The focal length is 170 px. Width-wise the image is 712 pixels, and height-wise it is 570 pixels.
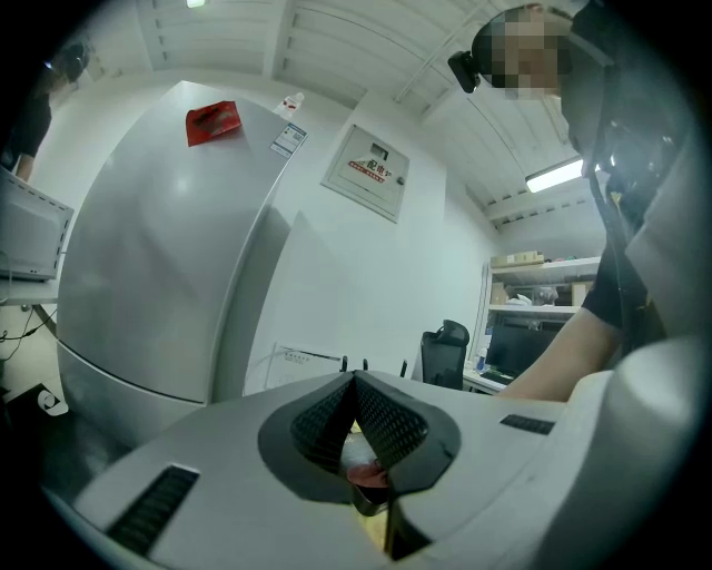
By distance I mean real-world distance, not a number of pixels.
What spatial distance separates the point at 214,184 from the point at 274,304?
488 mm

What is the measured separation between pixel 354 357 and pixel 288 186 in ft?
2.947

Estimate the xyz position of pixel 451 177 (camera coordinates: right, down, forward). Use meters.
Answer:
(1.120, -1.259, 1.605)

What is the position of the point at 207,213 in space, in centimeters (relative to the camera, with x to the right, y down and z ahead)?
(-34.2, -16.7, 29.6)

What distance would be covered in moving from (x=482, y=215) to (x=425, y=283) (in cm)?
182.5

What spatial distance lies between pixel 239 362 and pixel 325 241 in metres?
0.751

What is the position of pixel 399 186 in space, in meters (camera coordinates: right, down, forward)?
(0.283, -0.626, 0.954)

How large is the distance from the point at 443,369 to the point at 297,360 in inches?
37.12

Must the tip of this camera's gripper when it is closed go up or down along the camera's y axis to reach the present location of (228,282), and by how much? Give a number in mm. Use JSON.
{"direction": "up", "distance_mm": 60}

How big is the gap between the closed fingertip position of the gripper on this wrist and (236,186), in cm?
47.6

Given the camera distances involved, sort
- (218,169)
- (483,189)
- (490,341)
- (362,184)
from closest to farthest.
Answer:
(218,169), (362,184), (490,341), (483,189)

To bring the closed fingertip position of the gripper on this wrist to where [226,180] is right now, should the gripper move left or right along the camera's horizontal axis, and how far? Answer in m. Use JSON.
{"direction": "left", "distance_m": 0.323}

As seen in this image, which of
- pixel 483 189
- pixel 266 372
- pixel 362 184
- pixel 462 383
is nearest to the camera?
pixel 266 372

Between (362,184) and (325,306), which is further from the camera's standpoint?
(362,184)

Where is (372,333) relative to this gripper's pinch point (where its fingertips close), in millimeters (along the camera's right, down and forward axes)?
(79, 195, 731)

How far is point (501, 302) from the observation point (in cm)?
149.5

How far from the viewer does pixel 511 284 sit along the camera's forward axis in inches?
67.95

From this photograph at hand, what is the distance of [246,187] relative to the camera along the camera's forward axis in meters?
0.342

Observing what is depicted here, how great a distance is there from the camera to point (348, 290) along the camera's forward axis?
2.617ft

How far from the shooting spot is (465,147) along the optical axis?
128.9cm

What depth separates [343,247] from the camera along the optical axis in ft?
2.604

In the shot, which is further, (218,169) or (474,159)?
(474,159)

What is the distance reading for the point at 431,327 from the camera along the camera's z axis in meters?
1.311

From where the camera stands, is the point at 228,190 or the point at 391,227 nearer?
the point at 228,190

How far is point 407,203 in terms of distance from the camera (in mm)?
977

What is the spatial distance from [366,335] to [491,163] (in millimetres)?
2259

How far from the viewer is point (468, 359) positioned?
5.182ft
